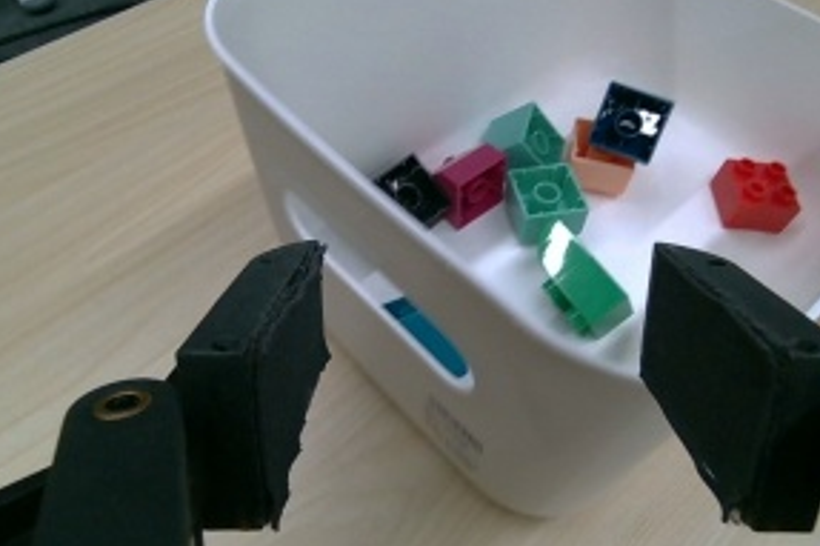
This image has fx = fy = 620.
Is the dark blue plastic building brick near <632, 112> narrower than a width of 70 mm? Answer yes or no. yes
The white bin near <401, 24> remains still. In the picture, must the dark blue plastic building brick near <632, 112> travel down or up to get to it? up
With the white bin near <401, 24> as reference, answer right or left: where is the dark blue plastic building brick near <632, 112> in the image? right
